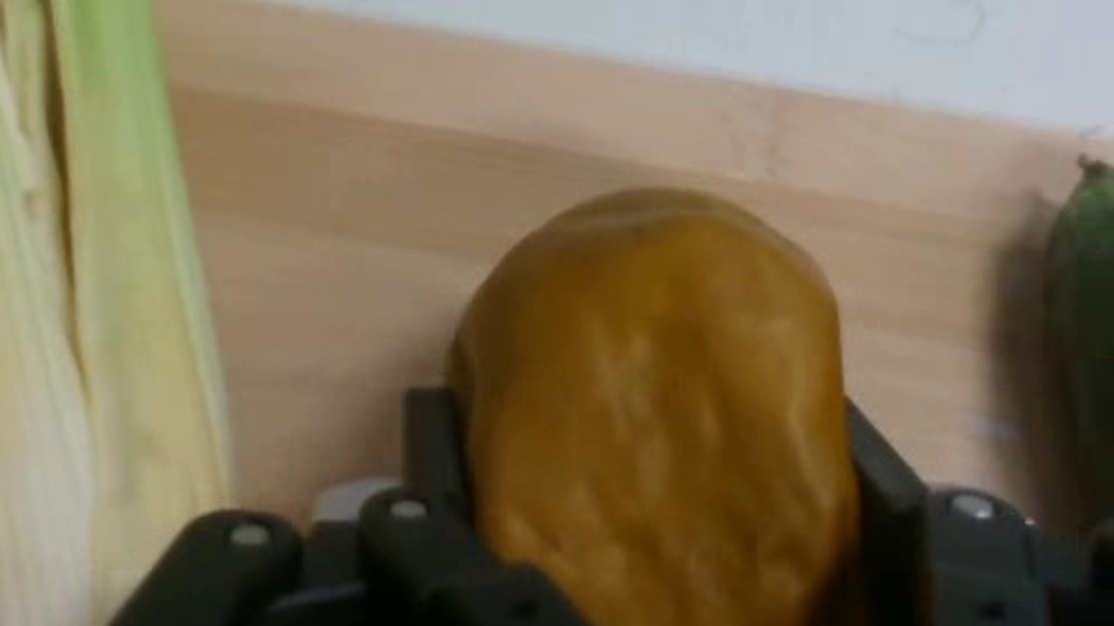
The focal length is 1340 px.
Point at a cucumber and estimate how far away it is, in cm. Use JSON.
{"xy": [1081, 237], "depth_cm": 22.4}
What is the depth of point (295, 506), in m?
0.223
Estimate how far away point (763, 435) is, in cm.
14.8
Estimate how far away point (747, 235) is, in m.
0.161
